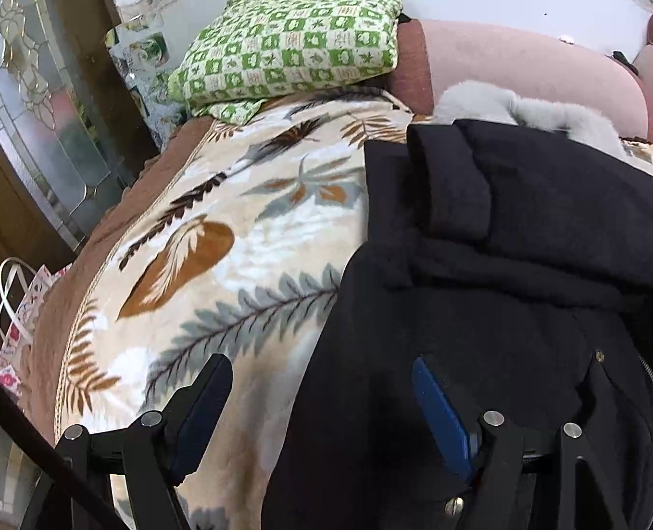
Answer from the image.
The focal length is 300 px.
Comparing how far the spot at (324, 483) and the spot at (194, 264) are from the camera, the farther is the spot at (194, 264).
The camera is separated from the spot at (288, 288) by 257mm.
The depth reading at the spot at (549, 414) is 117mm.
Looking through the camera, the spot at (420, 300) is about 211mm away.
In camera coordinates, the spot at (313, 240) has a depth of 296mm.
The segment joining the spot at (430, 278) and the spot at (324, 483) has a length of 159mm.
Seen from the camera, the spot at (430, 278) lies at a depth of 214mm.
